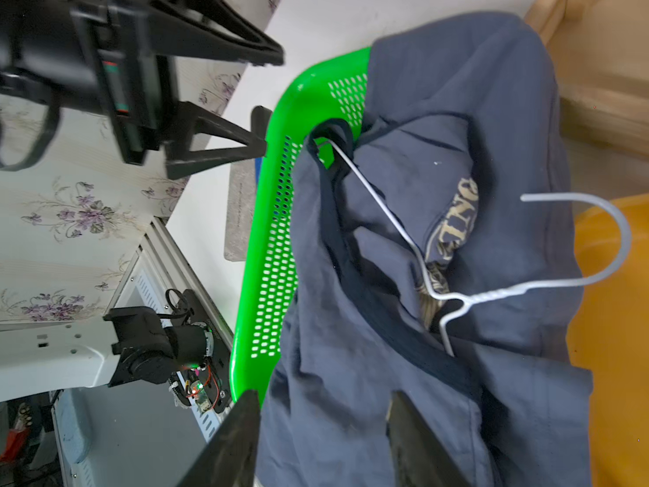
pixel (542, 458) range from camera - 17.2 cm
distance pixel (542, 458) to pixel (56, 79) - 34.2 cm
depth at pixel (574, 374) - 16.5 cm
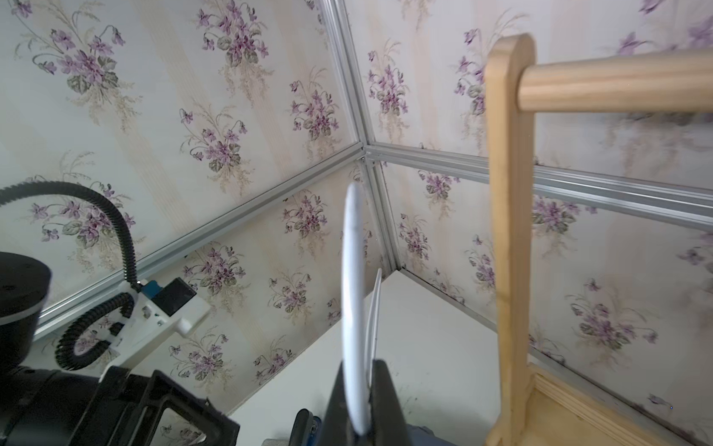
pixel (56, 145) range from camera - 43.4 cm
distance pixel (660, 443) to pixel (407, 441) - 60.0 cm
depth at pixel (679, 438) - 45.6 cm
